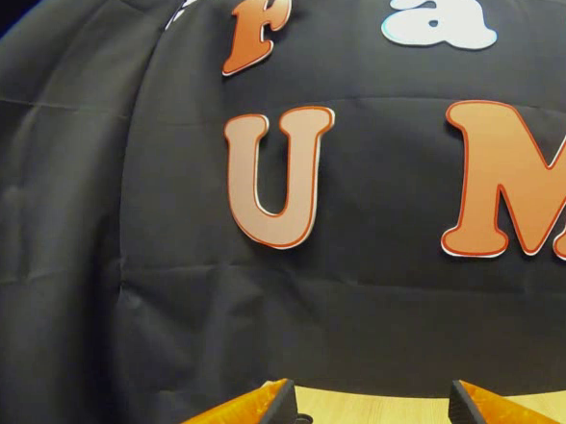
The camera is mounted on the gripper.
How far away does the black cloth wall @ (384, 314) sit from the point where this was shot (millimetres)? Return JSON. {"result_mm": 512}
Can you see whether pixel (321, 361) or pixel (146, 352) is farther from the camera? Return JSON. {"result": "pixel (146, 352)"}
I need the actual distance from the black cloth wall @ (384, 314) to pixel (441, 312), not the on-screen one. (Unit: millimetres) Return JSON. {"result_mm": 107}
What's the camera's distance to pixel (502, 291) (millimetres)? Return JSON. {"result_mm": 411}
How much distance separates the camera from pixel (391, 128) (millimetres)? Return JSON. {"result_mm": 472}
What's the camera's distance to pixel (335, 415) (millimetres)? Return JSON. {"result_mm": 520}
